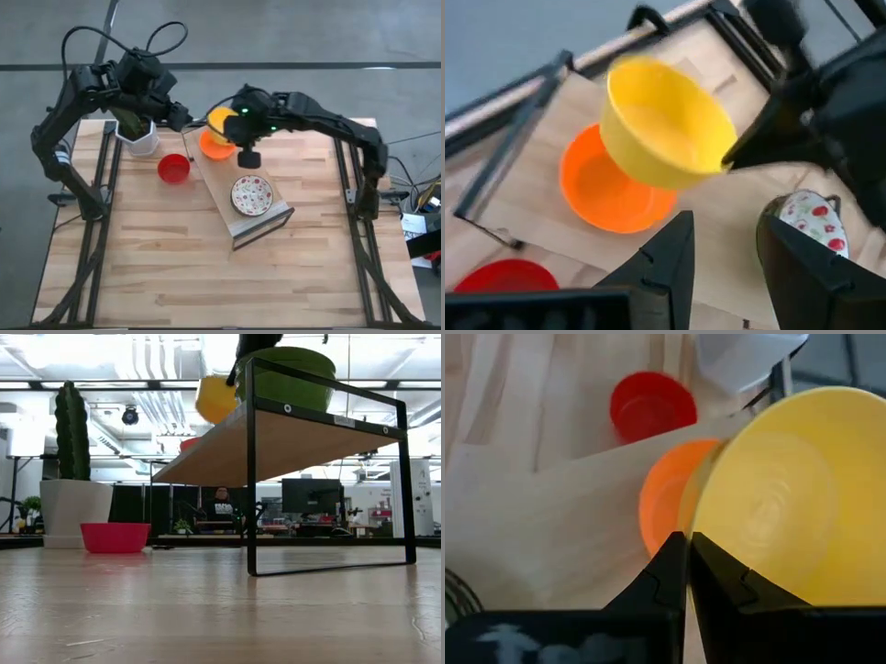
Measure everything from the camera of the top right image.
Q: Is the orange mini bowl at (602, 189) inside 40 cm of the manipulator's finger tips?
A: yes
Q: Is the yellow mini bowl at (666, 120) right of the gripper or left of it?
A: left
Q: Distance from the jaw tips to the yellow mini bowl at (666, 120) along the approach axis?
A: around 20.2 cm
